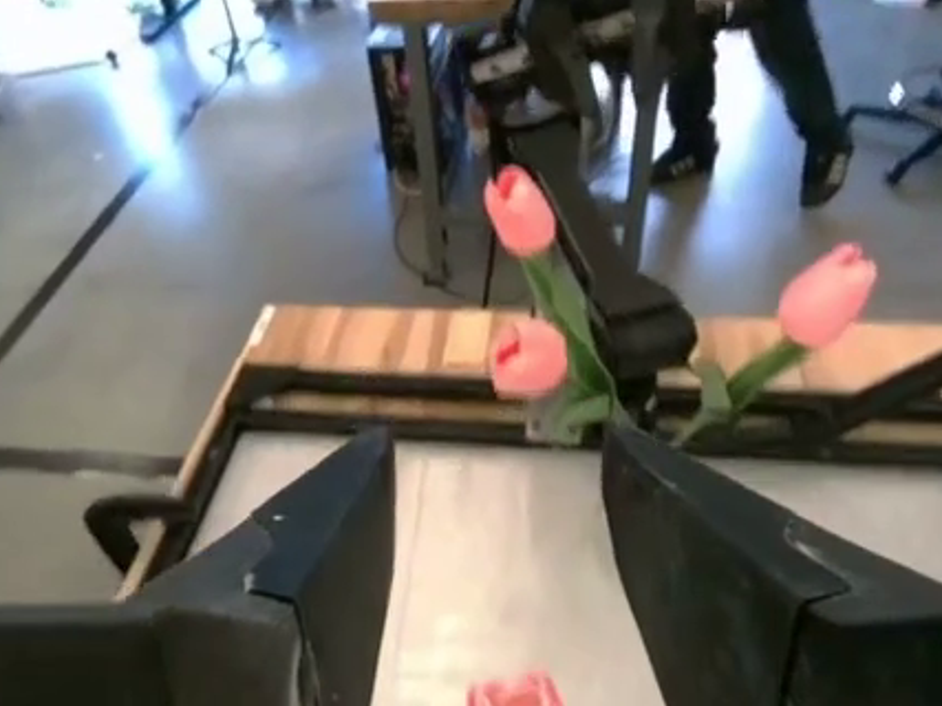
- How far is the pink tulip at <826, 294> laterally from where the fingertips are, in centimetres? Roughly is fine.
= right 16
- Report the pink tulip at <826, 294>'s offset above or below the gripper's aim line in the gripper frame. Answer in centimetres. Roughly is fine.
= down 3
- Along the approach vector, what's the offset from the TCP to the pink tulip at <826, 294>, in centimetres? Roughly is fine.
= 19
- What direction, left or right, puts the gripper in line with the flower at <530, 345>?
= right
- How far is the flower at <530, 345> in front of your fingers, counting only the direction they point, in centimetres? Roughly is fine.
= 19
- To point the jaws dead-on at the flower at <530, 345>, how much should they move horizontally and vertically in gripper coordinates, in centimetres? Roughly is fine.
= right 3; down 5
